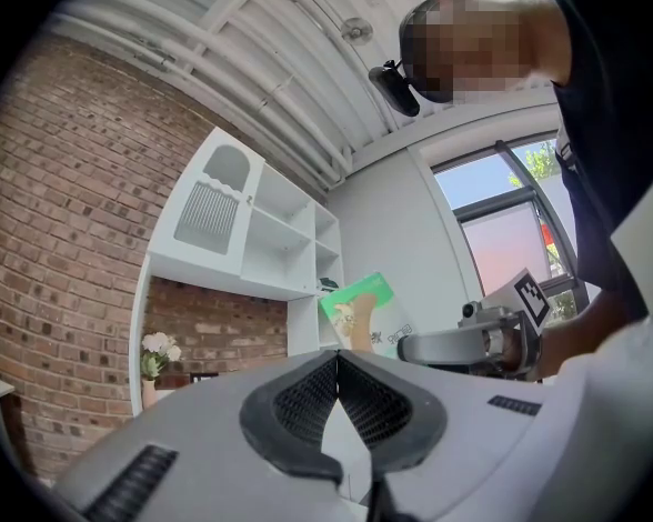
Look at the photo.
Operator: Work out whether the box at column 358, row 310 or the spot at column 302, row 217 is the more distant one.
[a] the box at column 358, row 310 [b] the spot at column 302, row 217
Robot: [b]
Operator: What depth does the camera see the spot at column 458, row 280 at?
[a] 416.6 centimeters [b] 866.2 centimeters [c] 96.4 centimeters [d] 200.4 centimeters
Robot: [c]
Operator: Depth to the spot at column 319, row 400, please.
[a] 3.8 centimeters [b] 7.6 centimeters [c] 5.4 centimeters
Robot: [b]
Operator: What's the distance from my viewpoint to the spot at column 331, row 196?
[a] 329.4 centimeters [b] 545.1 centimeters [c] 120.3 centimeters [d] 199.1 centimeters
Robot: [d]
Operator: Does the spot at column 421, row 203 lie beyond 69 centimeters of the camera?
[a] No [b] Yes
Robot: [b]
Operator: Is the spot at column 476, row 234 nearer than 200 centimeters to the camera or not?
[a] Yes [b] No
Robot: [a]
